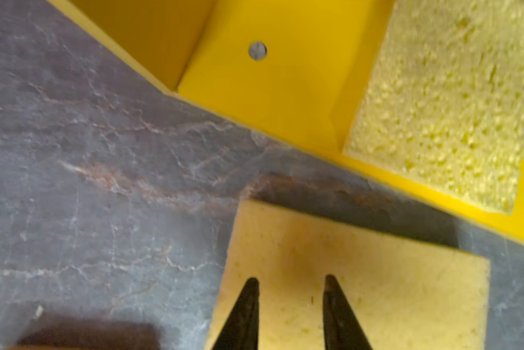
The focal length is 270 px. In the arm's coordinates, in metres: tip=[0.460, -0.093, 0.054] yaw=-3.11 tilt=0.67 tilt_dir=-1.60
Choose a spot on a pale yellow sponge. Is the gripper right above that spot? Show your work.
Pale yellow sponge: pixel (447, 104)
Where the gripper would land: (289, 272)
Gap right in the image: about 0.072 m
Gap up in the image: about 0.069 m
Image right, in the arm's axes = (cos(yaw), sin(yaw)) = (cos(-3.11), sin(-3.11)) = (-1.000, -0.032)
Image up, in the arm's axes = (-sin(yaw), cos(yaw)) = (0.032, -1.000)
Move = gap right * image right + gap up * image up = 0.072 * (-1.000, -0.032) + 0.069 * (0.032, -1.000) = (-0.070, -0.071) m
Target = tip + move = (0.460, -0.093) + (-0.070, -0.071) = (0.390, -0.164) m
Length of the move = sqrt((-0.070)^2 + (-0.071)^2) = 0.100 m
Lined up (within 0.02 m)? 0.100 >= 0.02, so no
